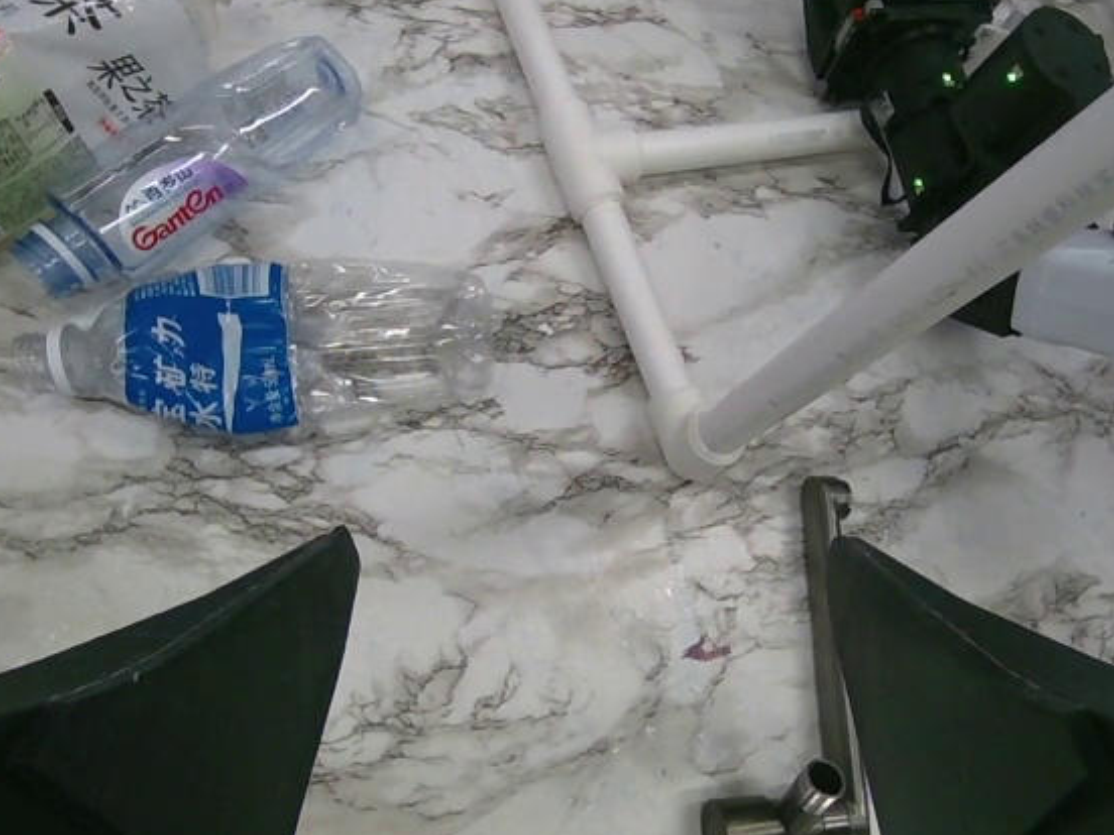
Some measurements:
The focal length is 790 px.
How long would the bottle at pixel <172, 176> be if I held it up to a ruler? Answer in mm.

185 mm

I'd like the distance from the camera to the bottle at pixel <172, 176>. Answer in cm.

35.8 cm

